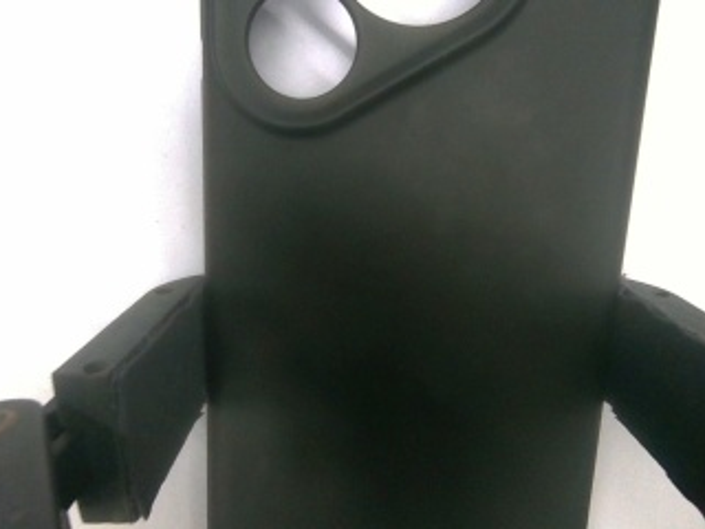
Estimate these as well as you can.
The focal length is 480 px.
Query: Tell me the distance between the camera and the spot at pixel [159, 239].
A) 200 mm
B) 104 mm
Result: B
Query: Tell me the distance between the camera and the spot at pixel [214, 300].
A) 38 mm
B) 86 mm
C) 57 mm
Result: B
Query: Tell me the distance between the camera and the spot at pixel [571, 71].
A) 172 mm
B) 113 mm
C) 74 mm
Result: C
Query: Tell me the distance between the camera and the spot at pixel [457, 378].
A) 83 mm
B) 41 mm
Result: A
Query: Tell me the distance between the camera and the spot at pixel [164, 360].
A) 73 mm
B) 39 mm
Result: A
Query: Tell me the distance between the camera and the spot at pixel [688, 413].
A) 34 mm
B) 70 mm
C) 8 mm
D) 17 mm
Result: B
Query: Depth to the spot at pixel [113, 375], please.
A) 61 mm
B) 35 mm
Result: A
